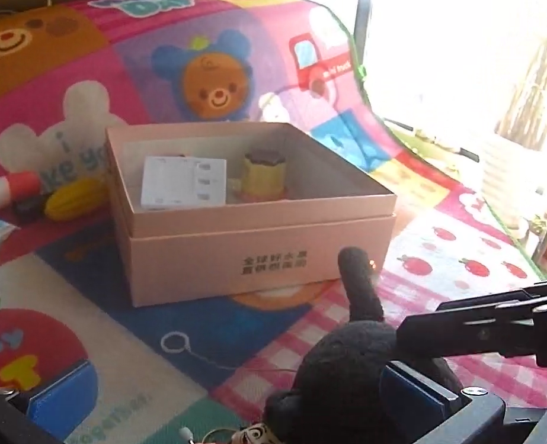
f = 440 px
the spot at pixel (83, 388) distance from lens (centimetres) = 11.0
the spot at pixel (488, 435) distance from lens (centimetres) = 7.8
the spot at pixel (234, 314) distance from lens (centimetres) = 28.4
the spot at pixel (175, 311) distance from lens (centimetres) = 27.7
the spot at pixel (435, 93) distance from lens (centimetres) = 234.8
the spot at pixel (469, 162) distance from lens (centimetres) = 210.1
